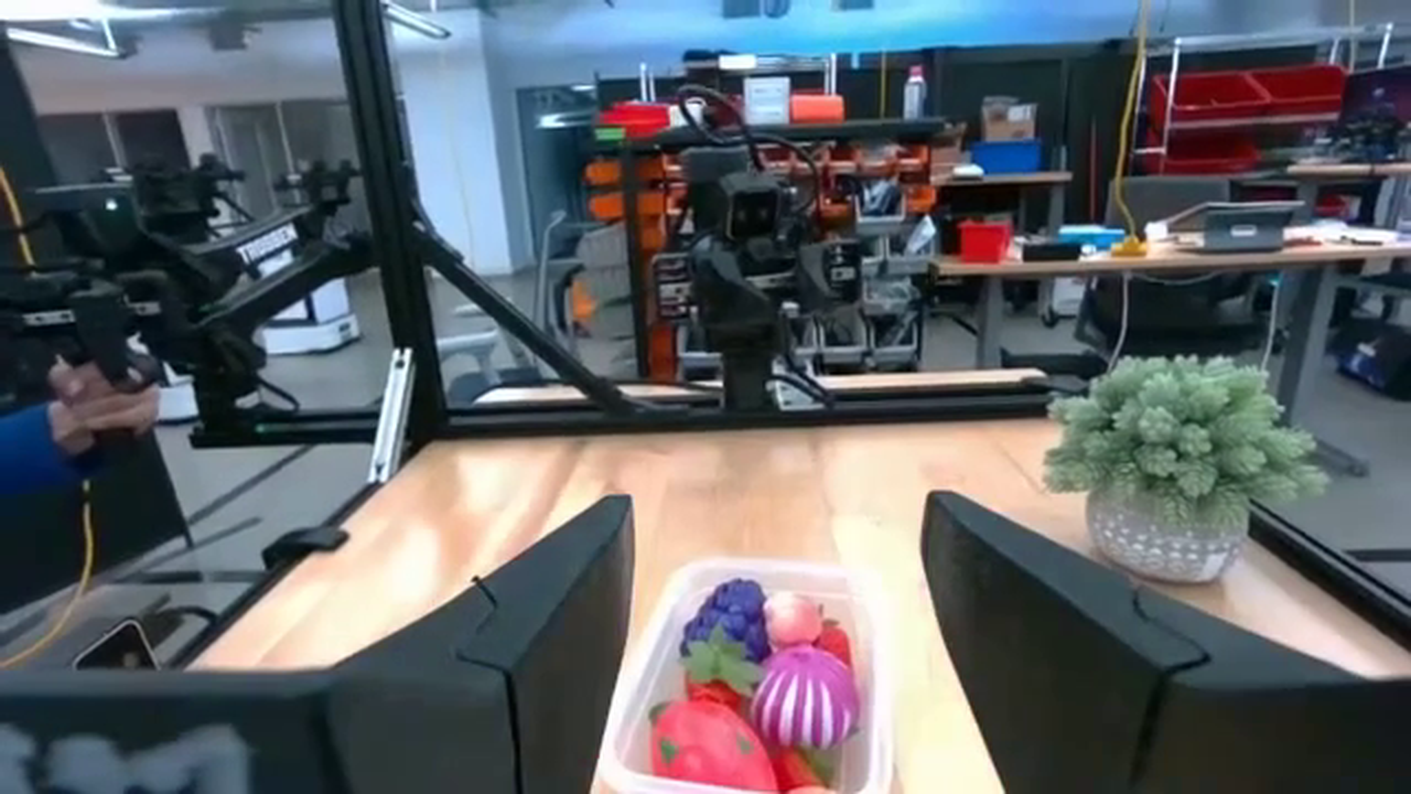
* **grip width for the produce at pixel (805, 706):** 0.050 m
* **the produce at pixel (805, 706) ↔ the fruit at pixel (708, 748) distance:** 0.055 m
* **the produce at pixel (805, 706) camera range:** 0.328 m
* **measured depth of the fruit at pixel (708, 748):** 0.297 m
